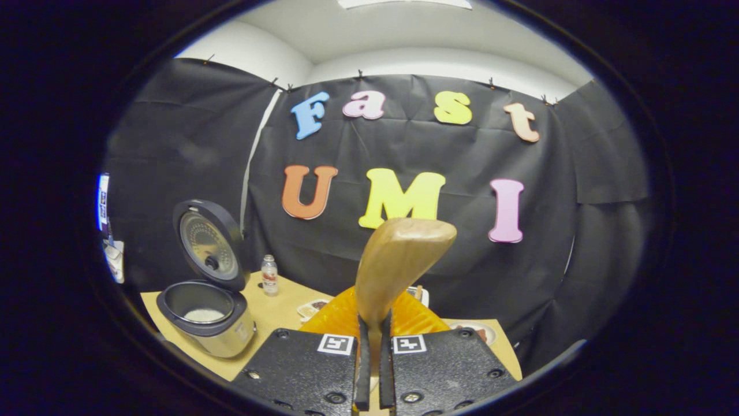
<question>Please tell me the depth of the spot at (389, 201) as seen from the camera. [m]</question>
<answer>The spot at (389, 201) sits about 0.823m away.</answer>
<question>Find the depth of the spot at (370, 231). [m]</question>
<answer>That's 0.824m.</answer>
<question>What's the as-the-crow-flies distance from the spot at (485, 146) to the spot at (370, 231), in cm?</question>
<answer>71.7cm</answer>
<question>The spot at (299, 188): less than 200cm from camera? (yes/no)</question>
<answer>yes</answer>
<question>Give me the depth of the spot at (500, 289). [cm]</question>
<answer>It's about 62.0cm away.</answer>
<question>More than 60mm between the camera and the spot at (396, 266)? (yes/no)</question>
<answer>yes</answer>
